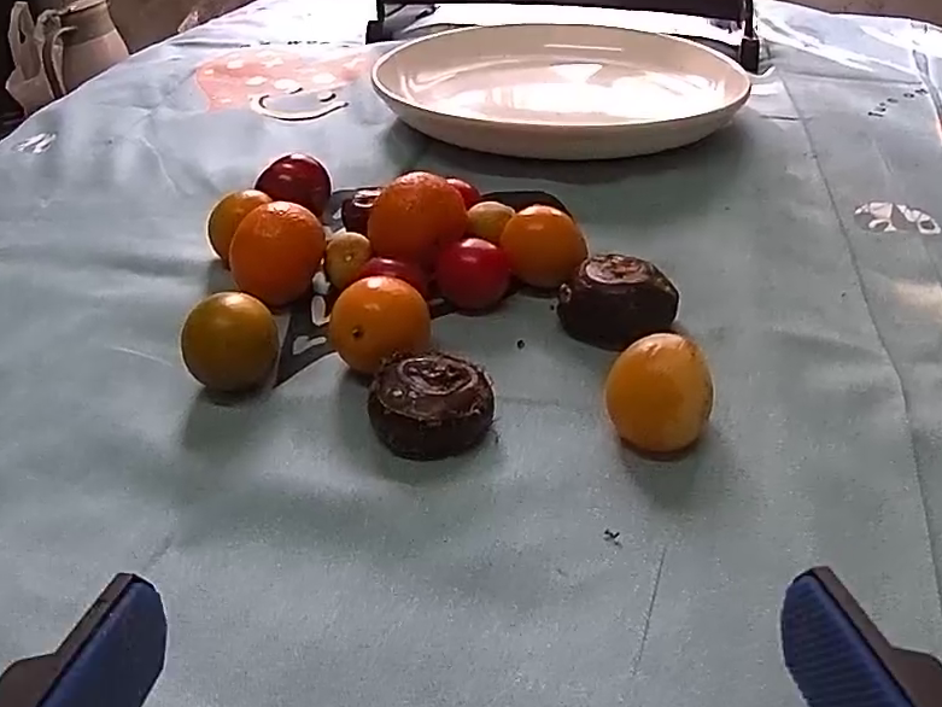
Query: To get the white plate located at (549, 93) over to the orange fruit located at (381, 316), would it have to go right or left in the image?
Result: left
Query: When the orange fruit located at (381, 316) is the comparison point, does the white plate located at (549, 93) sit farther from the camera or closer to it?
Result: farther
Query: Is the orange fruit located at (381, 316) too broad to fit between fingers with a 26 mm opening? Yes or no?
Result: yes
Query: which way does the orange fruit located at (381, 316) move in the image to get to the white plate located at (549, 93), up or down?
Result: up
